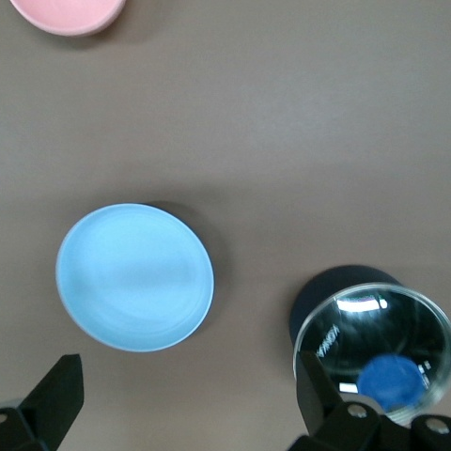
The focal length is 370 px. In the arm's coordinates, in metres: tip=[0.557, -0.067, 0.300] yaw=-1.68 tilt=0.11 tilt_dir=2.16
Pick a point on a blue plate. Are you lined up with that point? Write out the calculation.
Blue plate: pixel (134, 272)
Spot straight below the gripper: (223, 228)
Error right in the picture ~ -0.117 m
Error up in the picture ~ -0.059 m
Picture right, in the arm's axes = (cos(yaw), sin(yaw)) = (cos(-1.68), sin(-1.68)) = (-0.109, -0.994)
Picture up, in the arm's axes = (-sin(yaw), cos(yaw)) = (0.994, -0.109)
Move = error right * picture right + error up * picture up = -0.117 * (-0.109, -0.994) + (-0.059) * (0.994, -0.109) = (-0.046, 0.123) m
Target = tip + move = (0.557, -0.067) + (-0.046, 0.123) = (0.511, 0.056) m
Length of the move = sqrt((-0.046)**2 + 0.123**2) = 0.131 m
Lined up (within 0.02 m)? 0.131 >= 0.02, so no
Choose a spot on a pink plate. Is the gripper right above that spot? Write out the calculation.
Pink plate: pixel (66, 18)
Spot straight below the gripper: (223, 228)
Error right in the picture ~ -0.173 m
Error up in the picture ~ 0.244 m
Picture right, in the arm's axes = (cos(yaw), sin(yaw)) = (cos(-1.68), sin(-1.68)) = (-0.109, -0.994)
Picture up, in the arm's axes = (-sin(yaw), cos(yaw)) = (0.994, -0.109)
Move = error right * picture right + error up * picture up = -0.173 * (-0.109, -0.994) + 0.244 * (0.994, -0.109) = (0.261, 0.145) m
Target = tip + move = (0.557, -0.067) + (0.261, 0.145) = (0.818, 0.078) m
Length of the move = sqrt(0.261**2 + 0.145**2) = 0.299 m
Lined up (within 0.02 m)? 0.299 >= 0.02, so no
